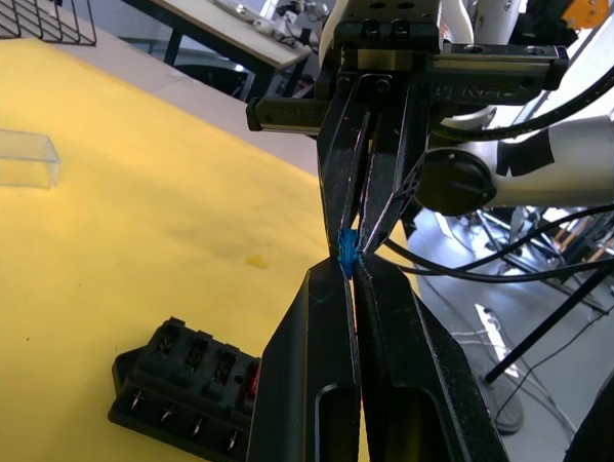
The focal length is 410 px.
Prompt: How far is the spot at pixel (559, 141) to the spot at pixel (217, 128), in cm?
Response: 37.1 centimeters

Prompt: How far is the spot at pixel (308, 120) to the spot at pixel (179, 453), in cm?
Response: 15.7 centimeters

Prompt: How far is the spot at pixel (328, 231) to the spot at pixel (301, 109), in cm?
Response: 8.2 centimeters

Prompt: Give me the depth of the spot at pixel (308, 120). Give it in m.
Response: 0.170 meters

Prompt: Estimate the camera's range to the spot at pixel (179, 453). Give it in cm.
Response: 18.0 centimeters

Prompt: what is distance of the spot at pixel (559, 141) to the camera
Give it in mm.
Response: 296 millimeters

